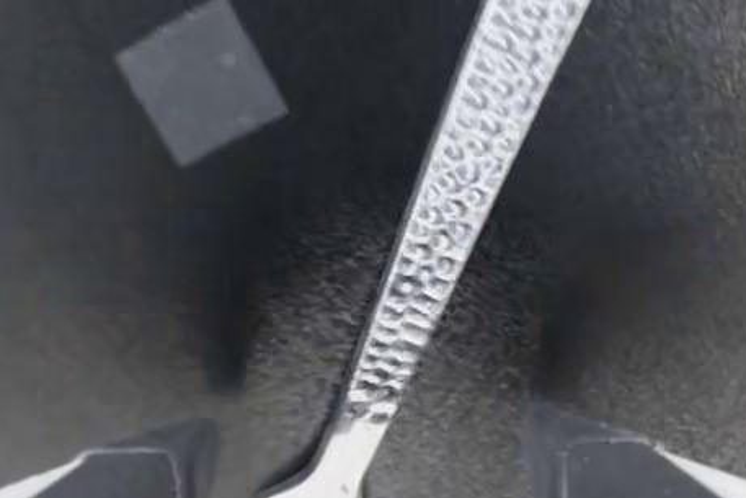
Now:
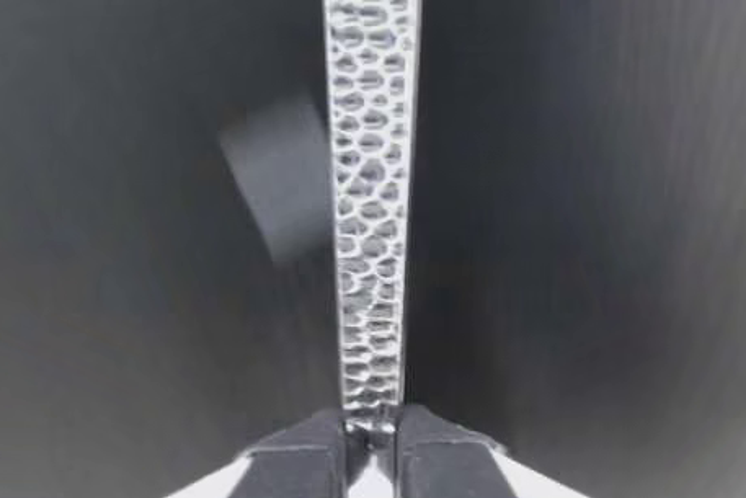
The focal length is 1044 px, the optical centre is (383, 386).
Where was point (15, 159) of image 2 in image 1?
out of view
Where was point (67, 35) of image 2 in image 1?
out of view
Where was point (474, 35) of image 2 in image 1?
out of view
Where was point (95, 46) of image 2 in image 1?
out of view
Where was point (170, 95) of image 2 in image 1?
out of view
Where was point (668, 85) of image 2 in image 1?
out of view
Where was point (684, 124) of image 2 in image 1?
out of view
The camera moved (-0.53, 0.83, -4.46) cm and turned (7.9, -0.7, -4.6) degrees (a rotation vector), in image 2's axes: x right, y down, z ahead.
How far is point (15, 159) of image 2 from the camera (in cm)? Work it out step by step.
Match in image 1: out of view, so can't triangulate
Depth ≈ 19.6 cm
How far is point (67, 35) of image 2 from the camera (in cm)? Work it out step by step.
Match in image 1: out of view, so can't triangulate
Depth ≈ 18.7 cm
